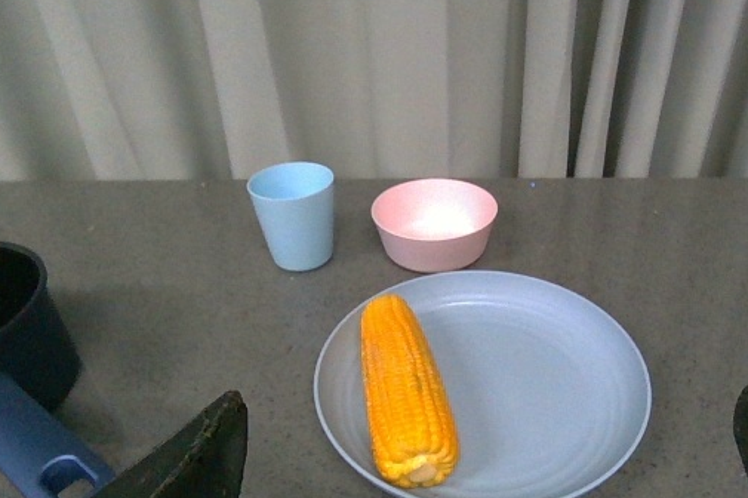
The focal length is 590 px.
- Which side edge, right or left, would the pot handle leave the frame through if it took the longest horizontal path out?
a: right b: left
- a
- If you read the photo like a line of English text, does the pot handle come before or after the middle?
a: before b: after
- a
